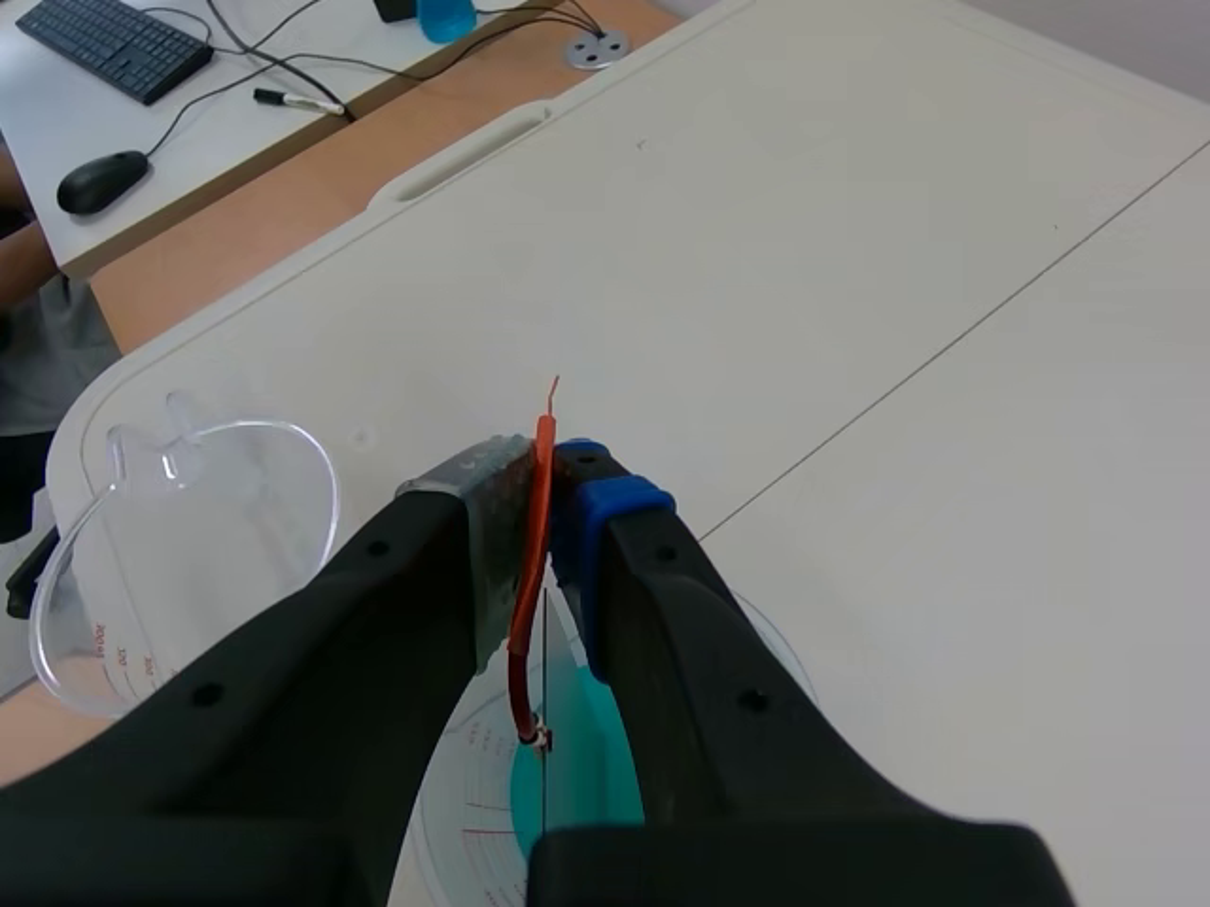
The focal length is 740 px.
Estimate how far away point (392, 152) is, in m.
0.795
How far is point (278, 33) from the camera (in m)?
0.943
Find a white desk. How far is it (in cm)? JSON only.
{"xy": [210, 131], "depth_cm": 85.3}
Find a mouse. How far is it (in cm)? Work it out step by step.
Pixel: (104, 184)
Edge pixels: (63, 209), (138, 151)
Apparent span = √((138 - 63)² + (209 - 151)²) = 95 px
Actual span ≈ 10.2 cm
Depth = focal length · actual span / apparent span = 740 · 10.2 / 95 = 79.5 cm
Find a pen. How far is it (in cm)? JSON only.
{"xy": [301, 101], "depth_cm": 84.7}
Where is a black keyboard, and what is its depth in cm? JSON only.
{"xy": [116, 50], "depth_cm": 96.5}
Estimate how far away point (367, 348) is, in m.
0.356
